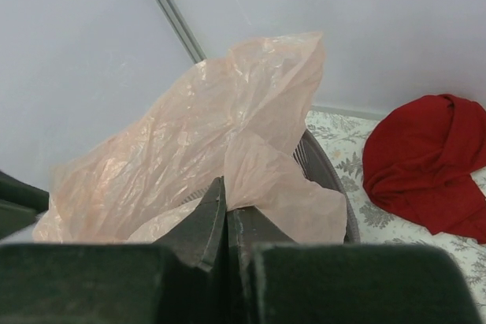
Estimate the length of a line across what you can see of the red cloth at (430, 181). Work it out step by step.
True size: about 23.2 cm
Edges: (419, 98), (438, 233)
Size in the image = sqrt((438 - 419)^2 + (233 - 98)^2) = 136 px
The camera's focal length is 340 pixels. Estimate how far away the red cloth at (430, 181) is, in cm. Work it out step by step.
Depth = focal length * true size / size in the image = 340 * 23.2 / 136 = 58.0 cm
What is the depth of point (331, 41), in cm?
66.9
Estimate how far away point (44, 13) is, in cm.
68.7
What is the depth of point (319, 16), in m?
0.64
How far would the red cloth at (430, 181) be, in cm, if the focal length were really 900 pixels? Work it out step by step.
Depth = focal length * true size / size in the image = 900 * 23.2 / 136 = 153.5 cm
